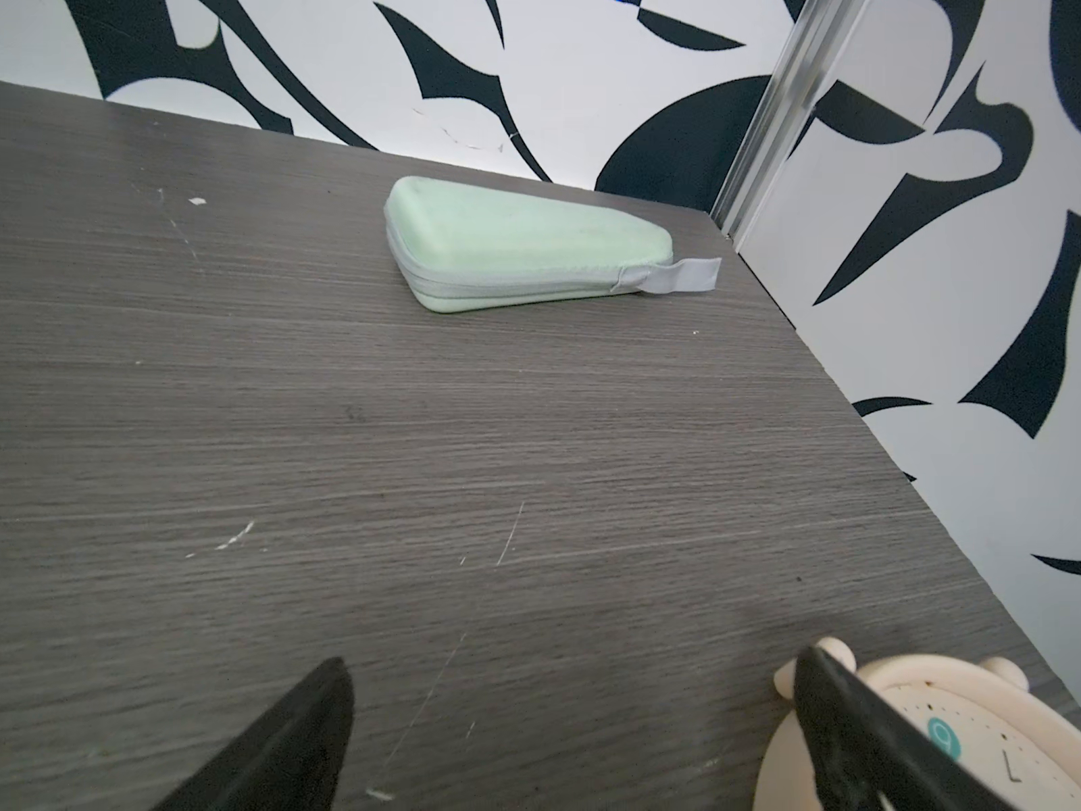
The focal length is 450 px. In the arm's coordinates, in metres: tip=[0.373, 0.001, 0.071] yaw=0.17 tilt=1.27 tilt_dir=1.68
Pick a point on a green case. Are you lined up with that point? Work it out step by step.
Green case: at (518, 242)
Spot straight below the gripper: (540, 734)
Offset right in the picture ≈ -0.032 m
Offset up in the picture ≈ 0.192 m
Picture right, in the arm's axes = (cos(yaw), sin(yaw)) = (cos(0.17), sin(0.17)) = (0.986, 0.169)
Picture up, in the arm's axes = (-sin(yaw), cos(yaw)) = (-0.169, 0.986)
Move = offset right · picture right + offset up · picture up = -0.032 · (0.986, 0.169) + 0.192 · (-0.169, 0.986) = (-0.064, 0.184) m
New position = tip + move = (0.373, 0.001) + (-0.064, 0.184) = (0.309, 0.185) m
Length of the move = √((-0.064)² + 0.184²) = 0.195 m
Lined up (within 0.02 m)? 0.195 ≥ 0.02, so no
